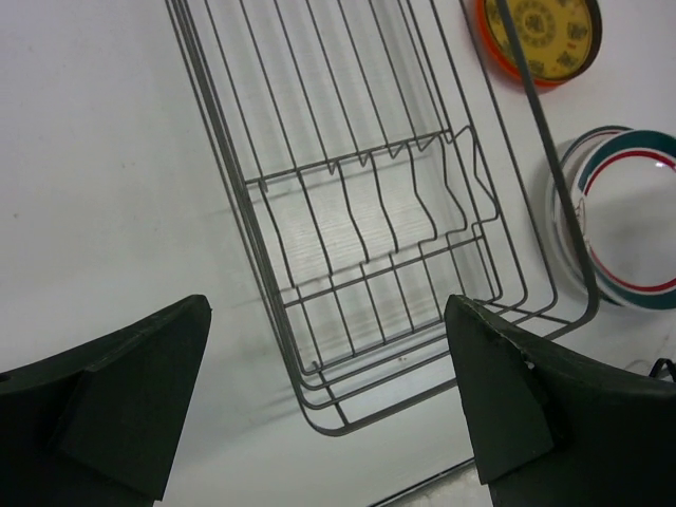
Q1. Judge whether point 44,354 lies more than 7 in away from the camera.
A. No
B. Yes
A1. B

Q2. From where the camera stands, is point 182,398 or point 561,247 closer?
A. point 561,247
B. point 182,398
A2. B

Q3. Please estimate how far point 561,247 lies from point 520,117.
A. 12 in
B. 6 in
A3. B

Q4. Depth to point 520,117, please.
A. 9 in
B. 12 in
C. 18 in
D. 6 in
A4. C

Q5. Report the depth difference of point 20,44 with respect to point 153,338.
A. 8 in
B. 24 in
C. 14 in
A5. A

